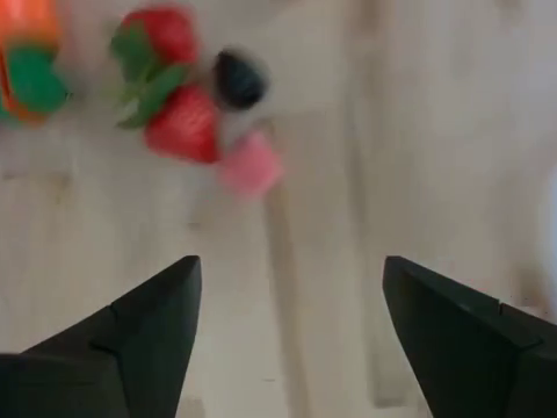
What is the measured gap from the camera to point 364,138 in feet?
0.615

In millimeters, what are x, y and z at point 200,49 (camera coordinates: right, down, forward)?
(-37, -75, 177)

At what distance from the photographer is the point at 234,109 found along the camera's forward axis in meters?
0.172

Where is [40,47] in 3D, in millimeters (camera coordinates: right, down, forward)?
(-97, -66, 150)

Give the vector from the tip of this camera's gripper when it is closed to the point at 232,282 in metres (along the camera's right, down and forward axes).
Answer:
(-0.030, 0.018, 0.079)

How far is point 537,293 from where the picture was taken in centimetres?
20.1

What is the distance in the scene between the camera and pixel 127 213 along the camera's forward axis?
18.5 centimetres

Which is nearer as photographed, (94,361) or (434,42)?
(94,361)

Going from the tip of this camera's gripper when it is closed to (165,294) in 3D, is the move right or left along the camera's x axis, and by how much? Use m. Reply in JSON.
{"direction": "left", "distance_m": 0.031}

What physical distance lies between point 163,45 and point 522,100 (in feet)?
0.563

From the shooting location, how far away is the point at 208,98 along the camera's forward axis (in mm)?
175

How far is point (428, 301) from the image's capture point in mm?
86

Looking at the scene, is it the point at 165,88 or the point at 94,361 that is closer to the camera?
the point at 94,361

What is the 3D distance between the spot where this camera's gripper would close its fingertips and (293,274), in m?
0.082

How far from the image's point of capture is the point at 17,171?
183mm

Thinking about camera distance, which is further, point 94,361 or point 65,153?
point 65,153

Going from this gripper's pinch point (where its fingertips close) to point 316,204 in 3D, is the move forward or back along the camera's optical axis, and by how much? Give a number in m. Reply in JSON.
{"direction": "forward", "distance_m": 0.078}

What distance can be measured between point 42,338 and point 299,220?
147 mm

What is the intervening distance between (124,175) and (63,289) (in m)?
0.068

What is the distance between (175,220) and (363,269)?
0.097 m

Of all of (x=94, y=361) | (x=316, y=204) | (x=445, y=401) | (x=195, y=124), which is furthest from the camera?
(x=316, y=204)

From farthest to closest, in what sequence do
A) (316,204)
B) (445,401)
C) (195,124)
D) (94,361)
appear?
(316,204), (195,124), (445,401), (94,361)

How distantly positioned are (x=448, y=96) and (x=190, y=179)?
0.431ft

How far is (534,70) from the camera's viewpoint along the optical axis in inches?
7.40

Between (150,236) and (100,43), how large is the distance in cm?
9.5

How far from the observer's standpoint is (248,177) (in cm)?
17.3

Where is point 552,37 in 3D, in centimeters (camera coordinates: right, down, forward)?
(13.4, -8.3, 18.7)
